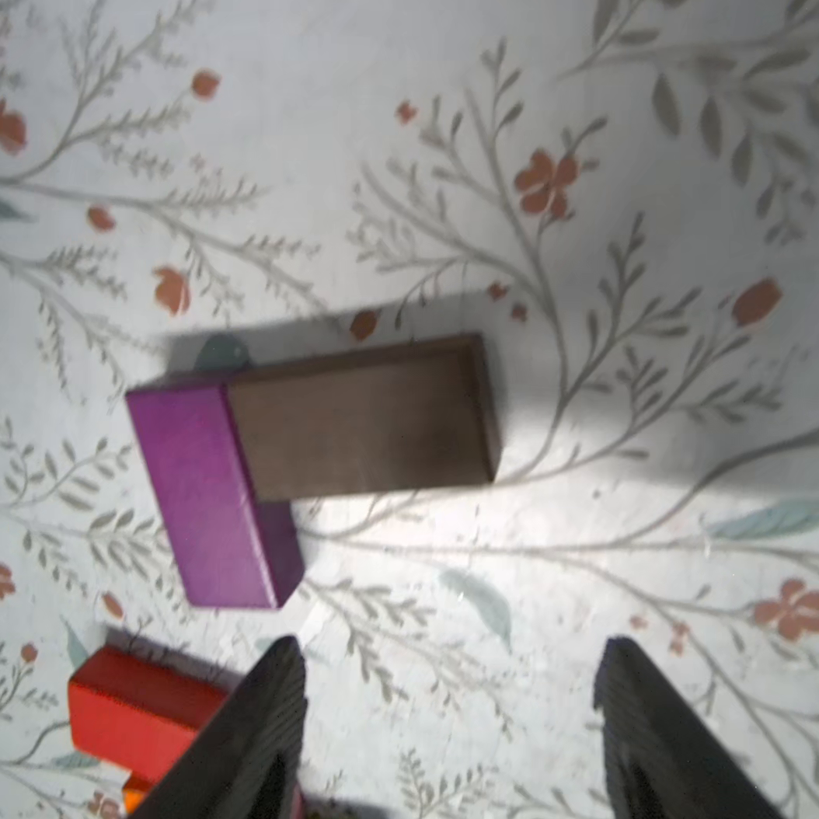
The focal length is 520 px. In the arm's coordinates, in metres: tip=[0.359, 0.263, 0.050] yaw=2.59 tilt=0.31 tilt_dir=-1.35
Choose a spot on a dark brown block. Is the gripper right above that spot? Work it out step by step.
Dark brown block: at (365, 420)
Where the gripper would land: (498, 544)
Error right in the picture ≈ -0.027 m
Error up in the picture ≈ 0.035 m
Picture right, in the arm's axes = (cos(yaw), sin(yaw)) = (cos(2.59), sin(2.59)) = (-0.852, 0.524)
Picture up, in the arm's axes = (-sin(yaw), cos(yaw)) = (-0.524, -0.852)
Move = error right * picture right + error up * picture up = -0.027 * (-0.852, 0.524) + 0.035 * (-0.524, -0.852) = (0.005, -0.044) m
New position = tip + move = (0.359, 0.263) + (0.005, -0.044) = (0.364, 0.219) m
Distance to move = sqrt(0.005^2 + (-0.044)^2) = 0.044 m
Lined up (within 0.02 m)? 0.044 >= 0.02, so no
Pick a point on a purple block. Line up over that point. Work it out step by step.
Purple block: at (211, 494)
Where the gripper would land: (498, 544)
Error right in the picture ≈ -0.069 m
Error up in the picture ≈ 0.013 m
Picture right, in the arm's axes = (cos(yaw), sin(yaw)) = (cos(2.59), sin(2.59)) = (-0.852, 0.524)
Picture up, in the arm's axes = (-sin(yaw), cos(yaw)) = (-0.524, -0.852)
Move = error right * picture right + error up * picture up = -0.069 * (-0.852, 0.524) + 0.013 * (-0.524, -0.852) = (0.052, -0.047) m
New position = tip + move = (0.359, 0.263) + (0.052, -0.047) = (0.411, 0.216) m
Distance to move = sqrt(0.052^2 + (-0.047)^2) = 0.070 m
Already lined up (within 0.02 m)? 0.070 >= 0.02, so no
